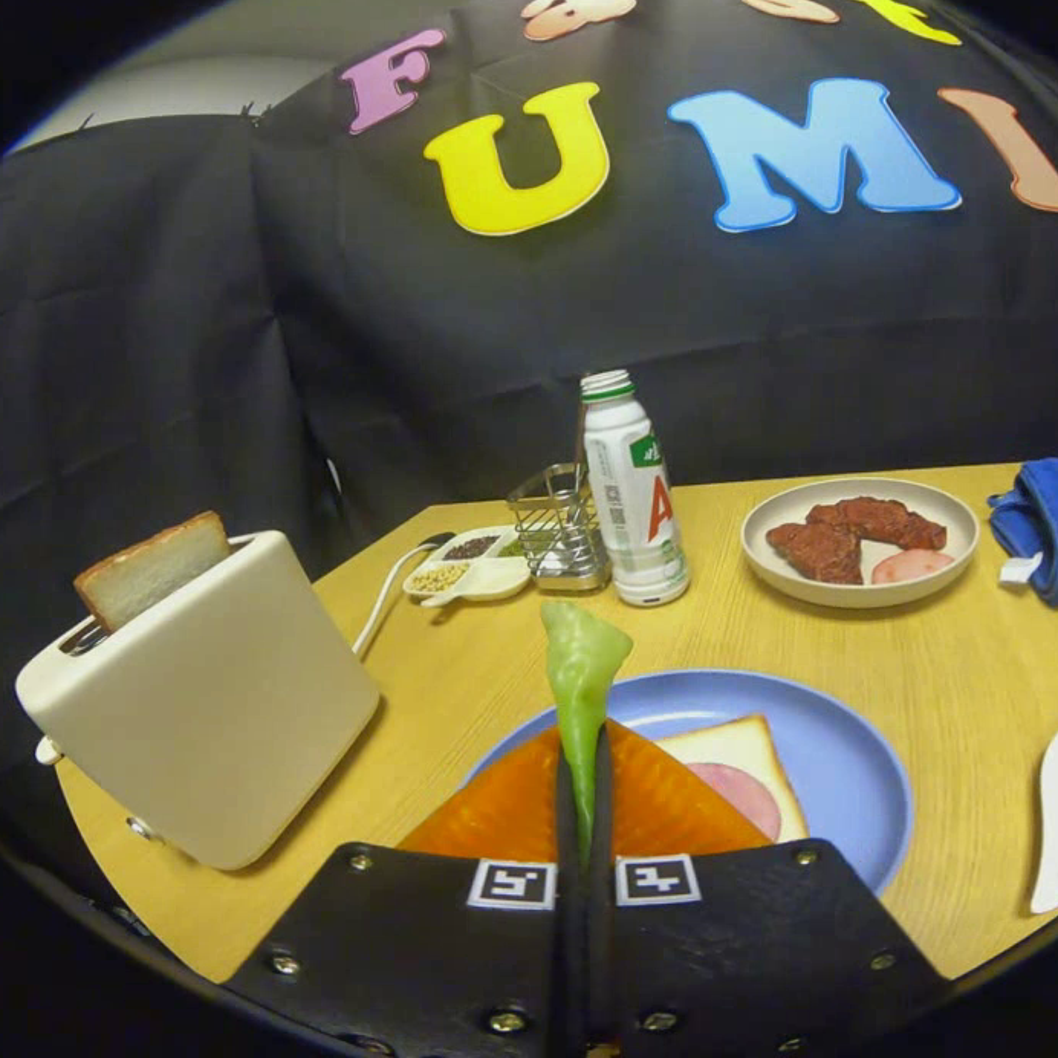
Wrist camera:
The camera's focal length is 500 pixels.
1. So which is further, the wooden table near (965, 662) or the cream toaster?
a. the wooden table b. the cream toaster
a
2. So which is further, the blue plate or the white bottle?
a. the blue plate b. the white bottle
b
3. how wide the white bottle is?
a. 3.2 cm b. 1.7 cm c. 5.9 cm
c
